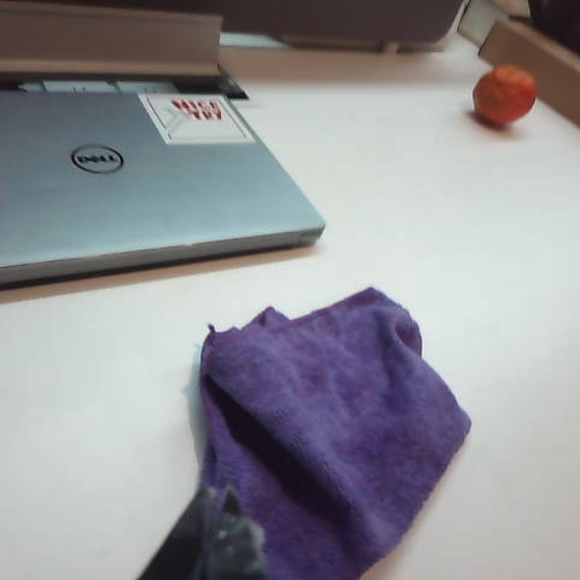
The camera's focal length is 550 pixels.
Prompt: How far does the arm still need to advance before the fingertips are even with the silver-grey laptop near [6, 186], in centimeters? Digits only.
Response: 31.5

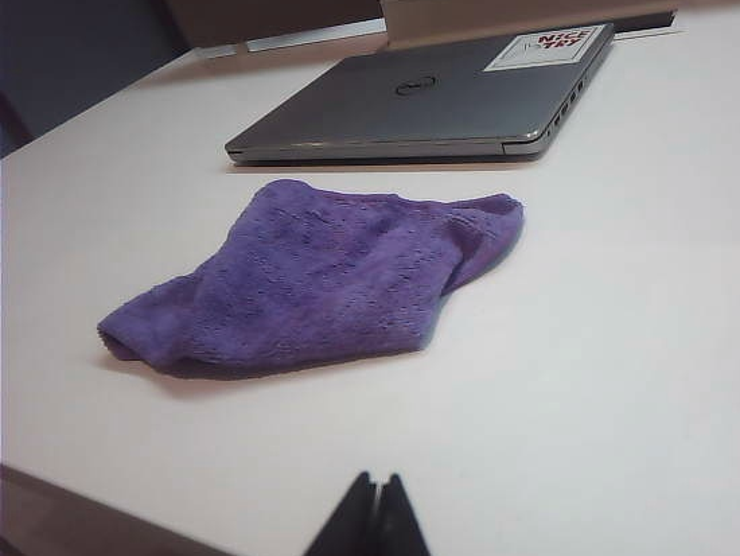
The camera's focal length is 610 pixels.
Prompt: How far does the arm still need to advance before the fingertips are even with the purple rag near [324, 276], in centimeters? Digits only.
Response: 24.6

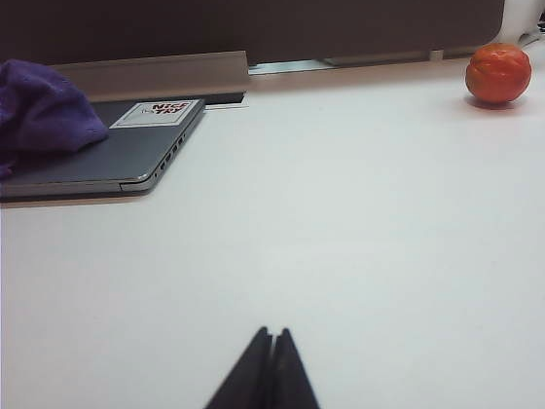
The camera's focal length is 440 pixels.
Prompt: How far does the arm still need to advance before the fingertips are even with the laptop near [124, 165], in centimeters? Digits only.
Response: 33.6

